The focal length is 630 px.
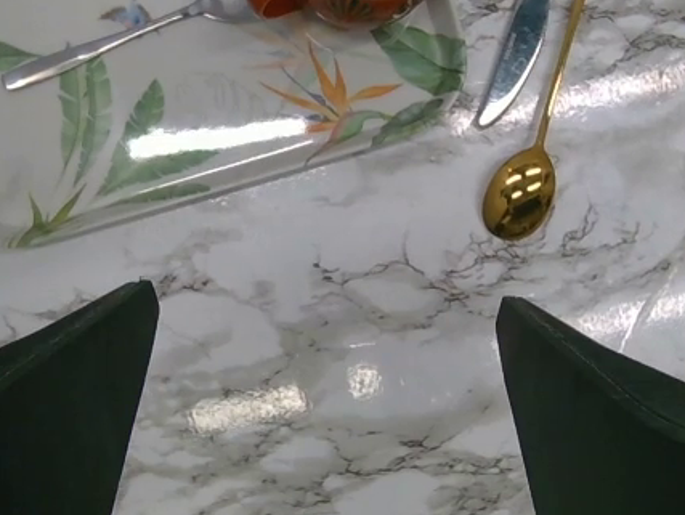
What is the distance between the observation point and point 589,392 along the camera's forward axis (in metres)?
0.10

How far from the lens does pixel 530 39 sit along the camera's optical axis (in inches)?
14.41

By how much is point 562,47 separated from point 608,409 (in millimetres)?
328

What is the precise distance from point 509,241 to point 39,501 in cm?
31.6

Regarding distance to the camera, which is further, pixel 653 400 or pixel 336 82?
pixel 336 82

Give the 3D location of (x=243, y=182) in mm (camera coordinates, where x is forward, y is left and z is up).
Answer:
(361, 57, 43)

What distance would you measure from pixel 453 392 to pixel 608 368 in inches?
11.53

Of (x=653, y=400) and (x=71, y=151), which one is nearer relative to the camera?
(x=653, y=400)

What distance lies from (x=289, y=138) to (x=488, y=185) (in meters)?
0.12

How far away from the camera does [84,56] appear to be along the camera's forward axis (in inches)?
13.80

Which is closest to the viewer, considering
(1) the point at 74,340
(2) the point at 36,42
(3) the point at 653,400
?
(3) the point at 653,400

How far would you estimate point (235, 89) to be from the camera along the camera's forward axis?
0.36m

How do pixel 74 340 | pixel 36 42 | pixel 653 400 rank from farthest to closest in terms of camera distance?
pixel 36 42
pixel 74 340
pixel 653 400

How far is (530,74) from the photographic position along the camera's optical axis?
370 mm

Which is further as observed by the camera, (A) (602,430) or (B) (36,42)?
(B) (36,42)

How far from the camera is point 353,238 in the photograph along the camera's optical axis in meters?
0.37

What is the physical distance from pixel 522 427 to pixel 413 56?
10.85 inches

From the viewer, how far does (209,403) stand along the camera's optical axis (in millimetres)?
375

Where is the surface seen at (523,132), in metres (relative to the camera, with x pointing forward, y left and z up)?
(0.373, -0.109, 0.075)

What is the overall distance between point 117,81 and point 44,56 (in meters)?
0.04

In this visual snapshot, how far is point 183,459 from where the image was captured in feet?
1.24

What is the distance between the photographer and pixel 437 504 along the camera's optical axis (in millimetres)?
387

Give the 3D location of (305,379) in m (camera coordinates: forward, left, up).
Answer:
(0.377, 0.022, -0.072)
